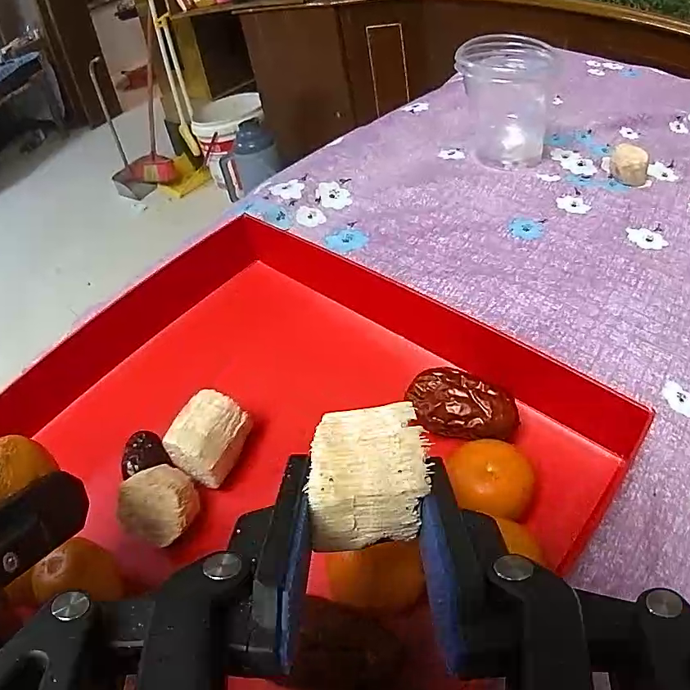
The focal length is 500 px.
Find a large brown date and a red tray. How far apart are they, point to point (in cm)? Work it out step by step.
Large brown date: pixel (459, 404), depth ≈ 18.1 cm
Red tray: pixel (264, 316), depth ≈ 26.2 cm
Gap across the image ≈ 9.4 cm
Depth gap = 26.2 - 18.1 = 8.1 cm
Straight-line distance = √(gap across the image² + depth gap²) = √(9.4² + 8.1²) = 12.4 cm
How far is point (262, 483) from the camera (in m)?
0.195
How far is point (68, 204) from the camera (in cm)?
221.5
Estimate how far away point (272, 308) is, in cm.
26.5
